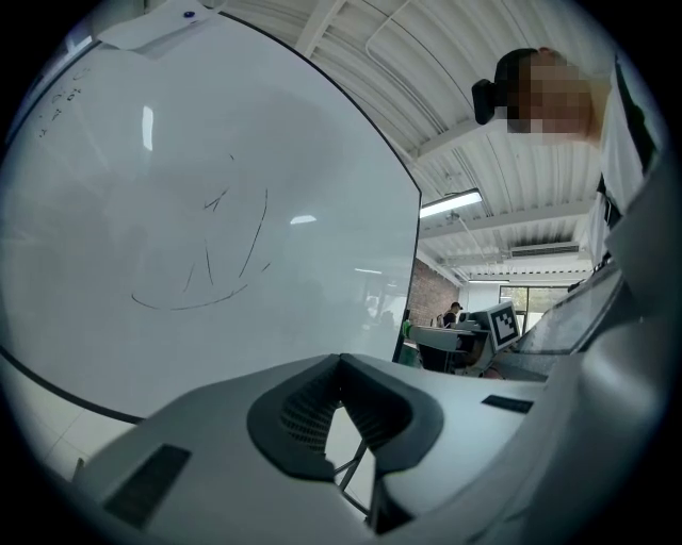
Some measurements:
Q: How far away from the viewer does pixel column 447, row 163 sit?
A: 166.2 cm
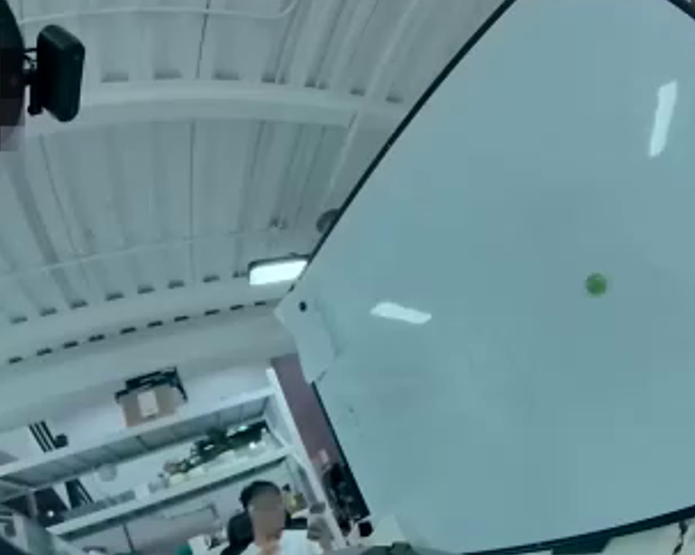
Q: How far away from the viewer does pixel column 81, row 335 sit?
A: 257.4 cm
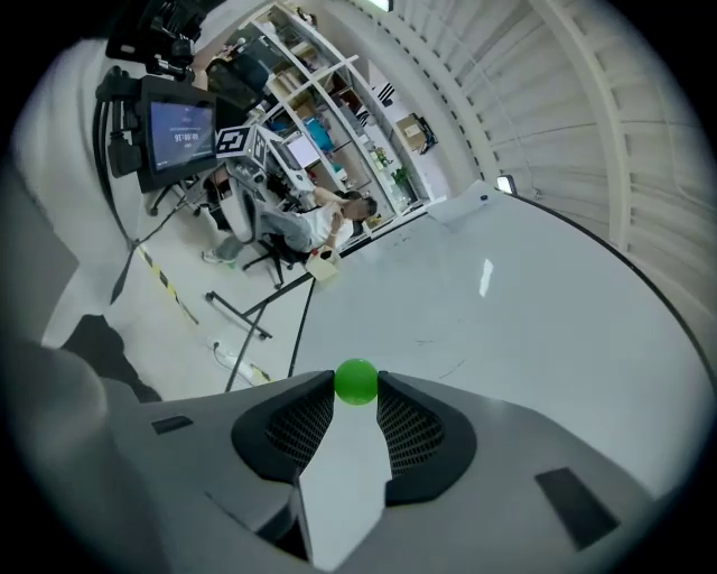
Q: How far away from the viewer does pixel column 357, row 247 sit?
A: 81.5 cm
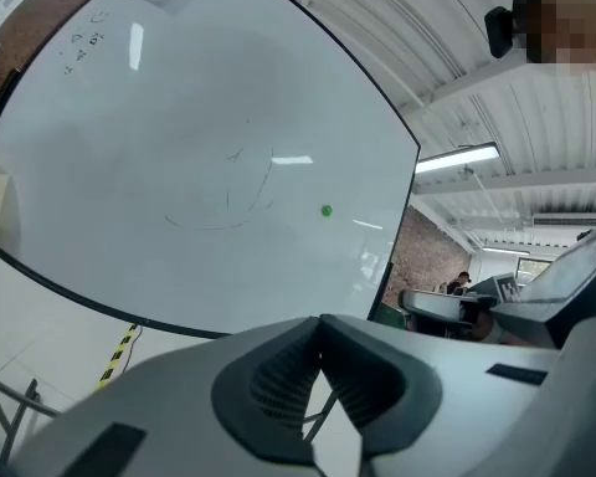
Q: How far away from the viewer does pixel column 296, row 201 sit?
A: 46.8 cm
